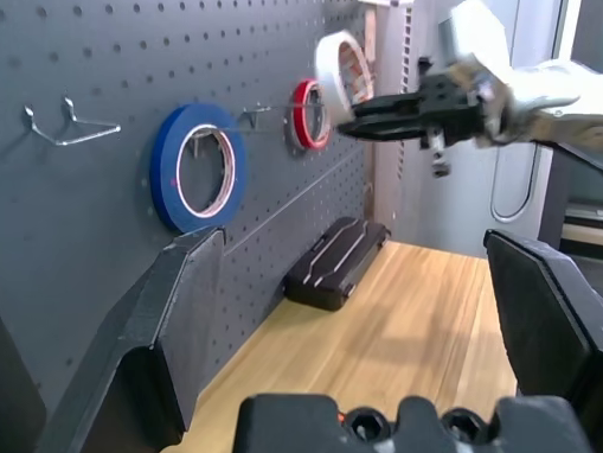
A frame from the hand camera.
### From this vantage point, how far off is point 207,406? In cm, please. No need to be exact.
Approximately 46 cm

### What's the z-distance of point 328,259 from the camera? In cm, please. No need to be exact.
Approximately 64 cm

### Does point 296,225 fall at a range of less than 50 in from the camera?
Yes

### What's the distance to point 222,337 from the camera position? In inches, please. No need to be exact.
Approximately 20 in

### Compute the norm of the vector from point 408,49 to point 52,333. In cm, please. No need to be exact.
Approximately 83 cm

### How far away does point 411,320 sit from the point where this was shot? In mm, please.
Approximately 563 mm

